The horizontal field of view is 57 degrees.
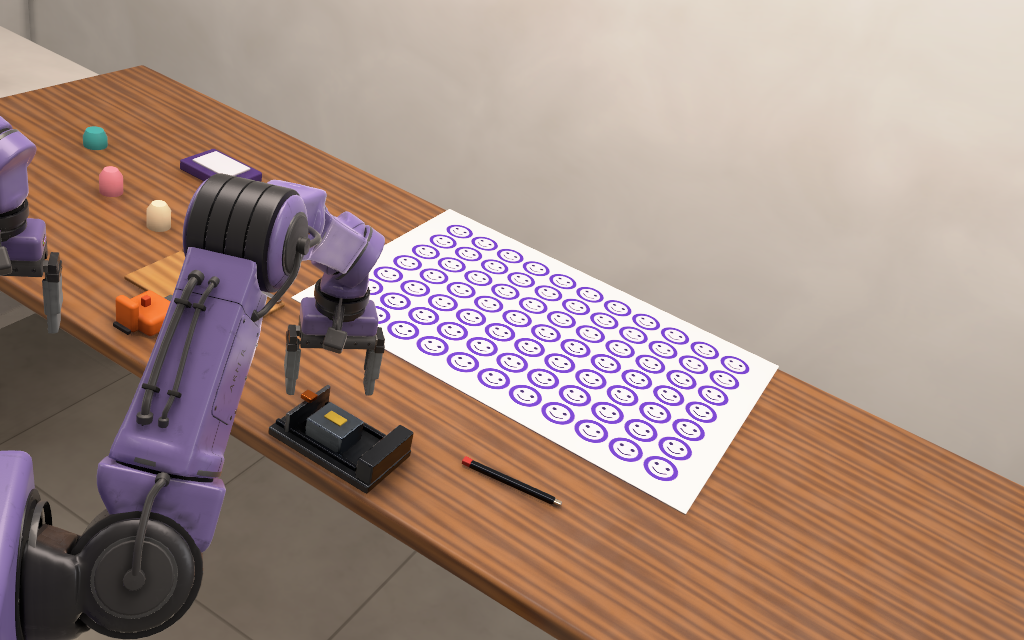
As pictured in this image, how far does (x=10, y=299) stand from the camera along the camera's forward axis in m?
2.152

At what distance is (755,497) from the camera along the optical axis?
1.388 meters

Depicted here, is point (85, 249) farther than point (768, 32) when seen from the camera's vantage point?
No

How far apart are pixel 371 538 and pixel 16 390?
951 millimetres

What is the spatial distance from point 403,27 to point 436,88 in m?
0.187

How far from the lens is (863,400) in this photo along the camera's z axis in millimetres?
2364

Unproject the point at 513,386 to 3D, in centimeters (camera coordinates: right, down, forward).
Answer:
(0.2, 10.4, 148.0)

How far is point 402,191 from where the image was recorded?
194.9 cm

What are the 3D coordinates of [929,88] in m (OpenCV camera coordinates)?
(0.889, -0.493, 2.006)

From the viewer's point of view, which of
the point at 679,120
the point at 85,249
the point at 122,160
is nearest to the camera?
the point at 85,249

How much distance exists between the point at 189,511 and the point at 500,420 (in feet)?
2.335

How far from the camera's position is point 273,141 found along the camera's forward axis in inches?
79.23

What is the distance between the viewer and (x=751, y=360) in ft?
5.546

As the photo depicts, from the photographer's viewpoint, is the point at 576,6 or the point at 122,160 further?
the point at 576,6

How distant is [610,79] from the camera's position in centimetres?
235.9

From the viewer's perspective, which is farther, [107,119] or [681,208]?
[681,208]

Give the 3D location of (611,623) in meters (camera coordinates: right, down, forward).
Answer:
(0.120, 0.367, 1.140)

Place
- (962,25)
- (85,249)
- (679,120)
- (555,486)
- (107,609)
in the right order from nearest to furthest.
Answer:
(107,609)
(555,486)
(85,249)
(962,25)
(679,120)

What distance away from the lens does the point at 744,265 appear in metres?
2.379

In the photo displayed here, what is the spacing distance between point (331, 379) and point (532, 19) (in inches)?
53.13

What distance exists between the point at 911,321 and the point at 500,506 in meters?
1.380

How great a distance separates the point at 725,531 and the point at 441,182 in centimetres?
167.2

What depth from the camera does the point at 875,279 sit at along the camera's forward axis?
2.227 m
